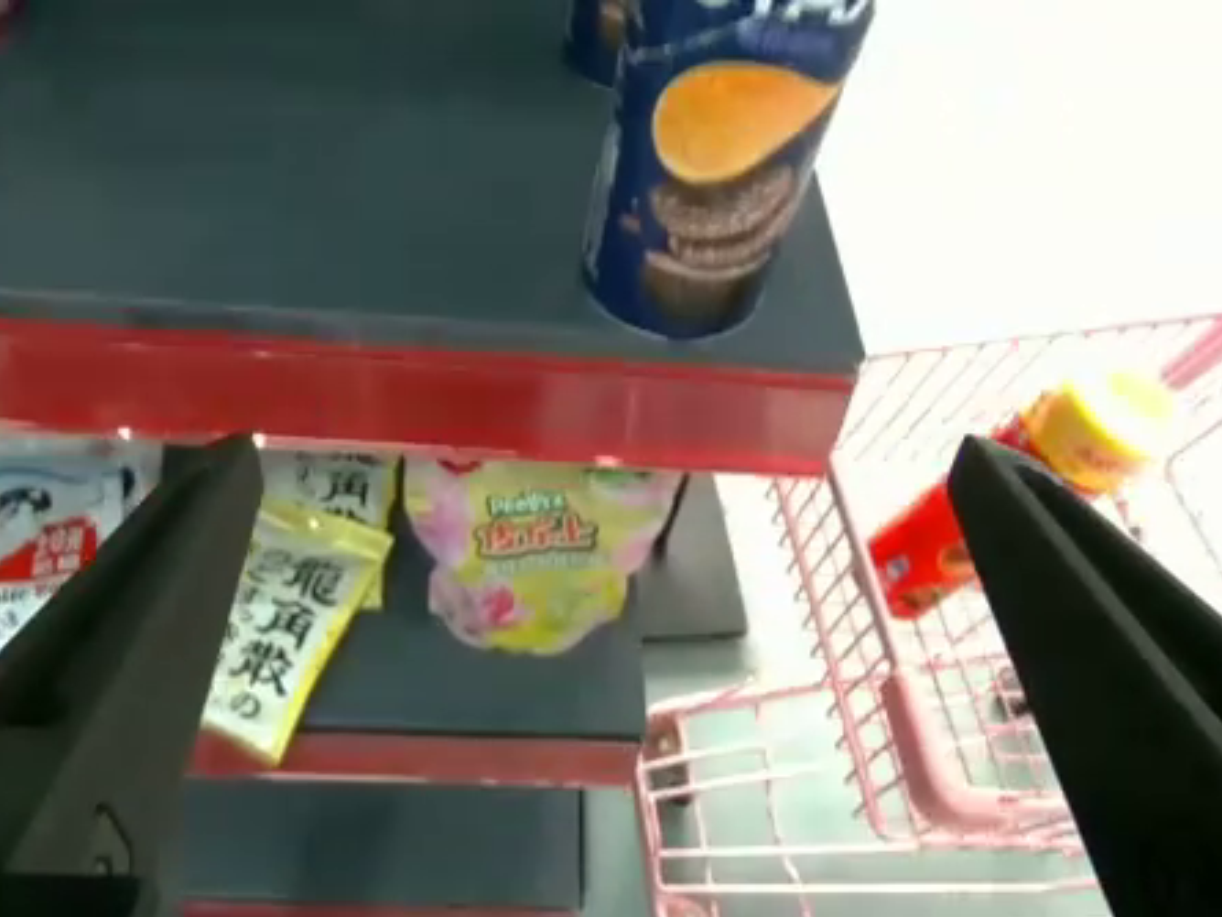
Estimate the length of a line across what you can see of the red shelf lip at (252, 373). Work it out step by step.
Actual span ≈ 3.2 cm
Edges: (249, 430), (255, 337)
Apparent span = √((255 − 249)² + (430 − 337)²) = 93 px
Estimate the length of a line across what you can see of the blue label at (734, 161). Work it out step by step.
Actual span ≈ 5.6 cm
Edges: (610, 136), (809, 176)
Apparent span = √((809 − 610)² + (176 − 136)²) = 203 px
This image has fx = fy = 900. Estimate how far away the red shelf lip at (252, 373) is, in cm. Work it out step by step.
Distance from the camera = focal length × actual span / apparent span = 900 × 3.2 / 93 = 31.0 cm
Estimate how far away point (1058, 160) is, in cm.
203.6
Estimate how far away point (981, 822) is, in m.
0.435
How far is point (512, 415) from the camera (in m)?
0.302
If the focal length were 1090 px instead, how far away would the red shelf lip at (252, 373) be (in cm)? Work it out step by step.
Distance from the camera = focal length × actual span / apparent span = 1090 × 3.2 / 93 = 37.5 cm
